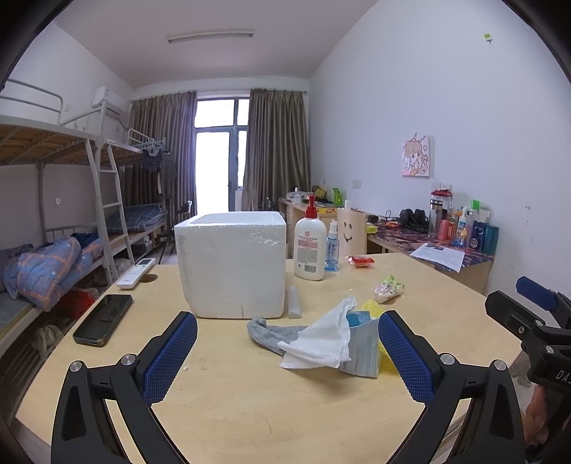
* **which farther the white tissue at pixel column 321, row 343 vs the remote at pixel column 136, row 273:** remote
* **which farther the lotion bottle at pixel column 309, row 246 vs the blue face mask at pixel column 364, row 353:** lotion bottle
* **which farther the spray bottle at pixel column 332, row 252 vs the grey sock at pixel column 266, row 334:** spray bottle
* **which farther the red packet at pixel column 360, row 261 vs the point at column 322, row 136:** point at column 322, row 136
